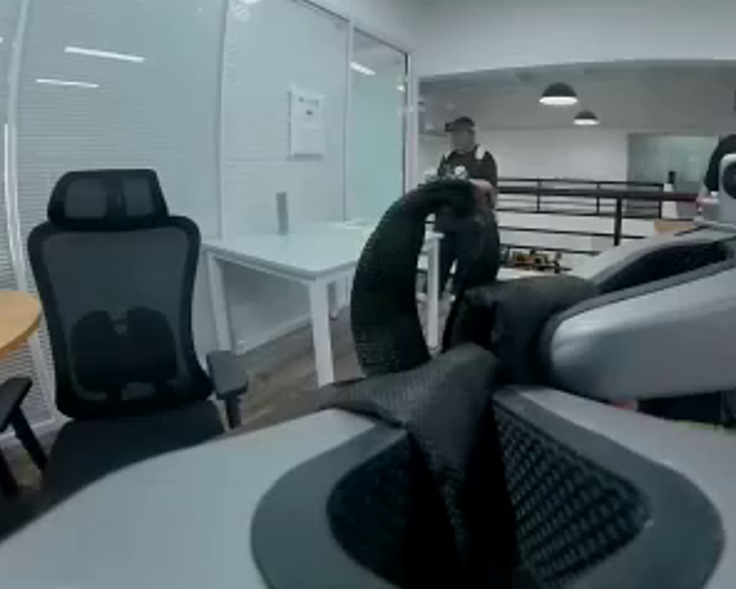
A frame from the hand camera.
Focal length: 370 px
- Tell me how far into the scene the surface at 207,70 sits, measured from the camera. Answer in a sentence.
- The camera is 1.87 m from the surface at 207,70.
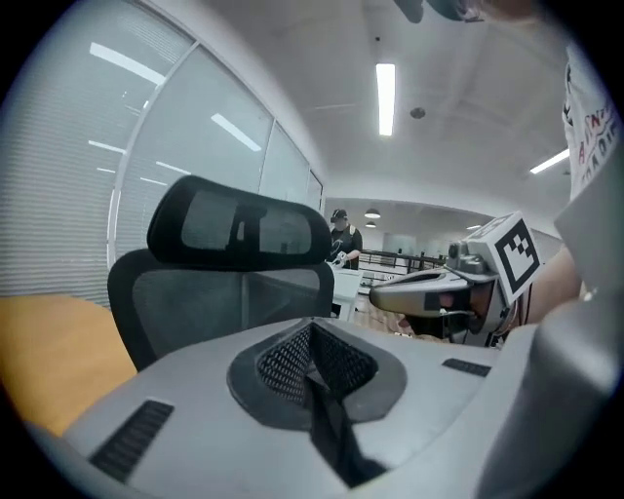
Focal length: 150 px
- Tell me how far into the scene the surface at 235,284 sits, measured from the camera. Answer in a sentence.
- The camera is 0.28 m from the surface at 235,284.
